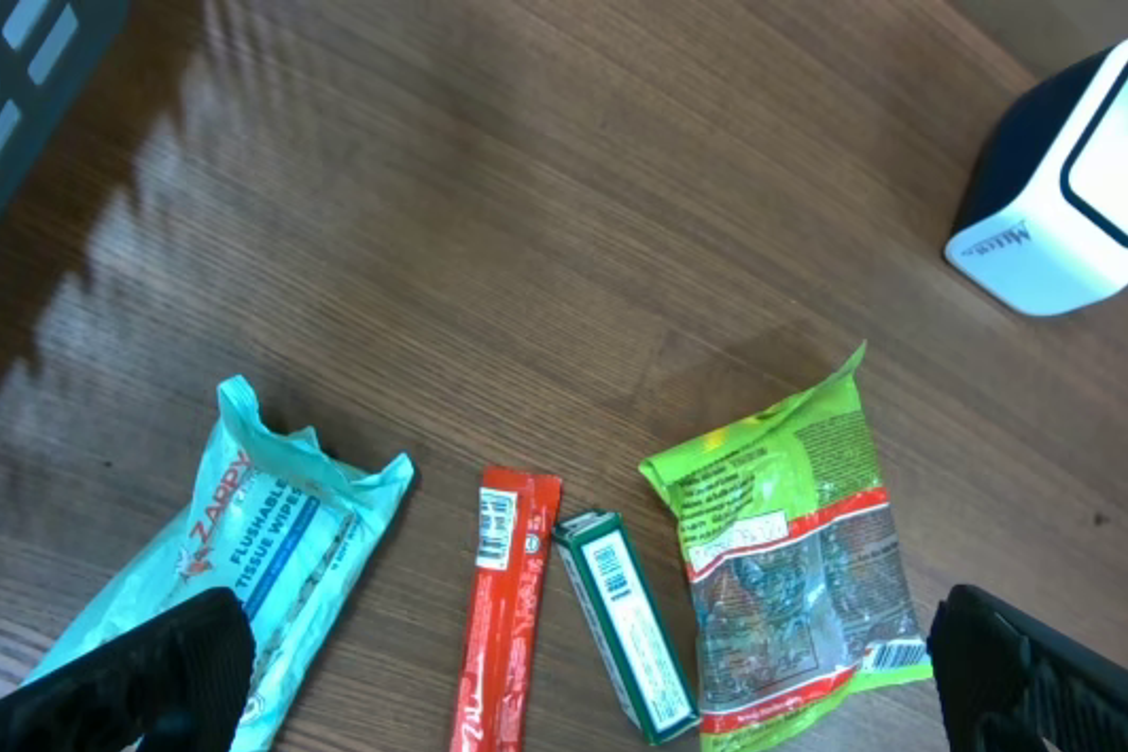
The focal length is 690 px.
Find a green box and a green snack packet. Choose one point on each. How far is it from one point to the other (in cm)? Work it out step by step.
Green box: at (596, 549), depth ≈ 27.8 cm
Green snack packet: at (770, 488), depth ≈ 30.3 cm
Gap in the image plane ≈ 7.9 cm
Depth gap = 30.3 − 27.8 = 2.5 cm
Total distance = √(gap in the image plane² + depth gap²) = √(7.9² + 2.5²) = 8.3 cm
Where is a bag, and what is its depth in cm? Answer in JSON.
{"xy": [276, 532], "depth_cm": 24.1}
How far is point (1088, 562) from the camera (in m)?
0.418
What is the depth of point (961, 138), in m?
0.418
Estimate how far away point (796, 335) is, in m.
0.362
